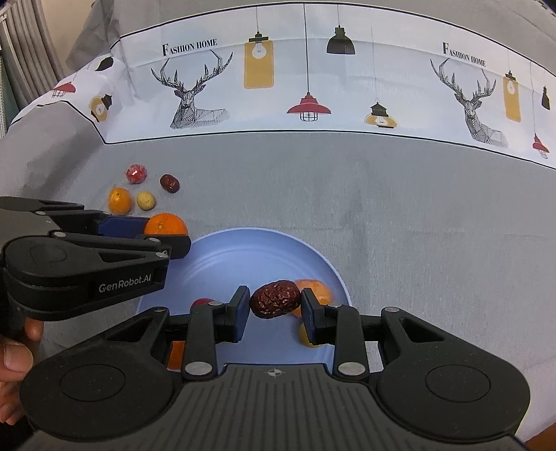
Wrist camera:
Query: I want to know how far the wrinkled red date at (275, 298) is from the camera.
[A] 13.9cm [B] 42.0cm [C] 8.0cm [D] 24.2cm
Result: [A] 13.9cm
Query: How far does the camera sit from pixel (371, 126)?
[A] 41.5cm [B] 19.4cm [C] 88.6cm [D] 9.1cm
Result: [A] 41.5cm
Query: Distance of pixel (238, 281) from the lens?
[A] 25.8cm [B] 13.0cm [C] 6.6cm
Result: [A] 25.8cm
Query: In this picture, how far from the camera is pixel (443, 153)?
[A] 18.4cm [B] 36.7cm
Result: [B] 36.7cm
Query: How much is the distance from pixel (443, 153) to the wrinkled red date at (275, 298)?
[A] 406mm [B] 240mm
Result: [A] 406mm
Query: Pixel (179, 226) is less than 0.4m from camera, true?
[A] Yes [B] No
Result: [A] Yes
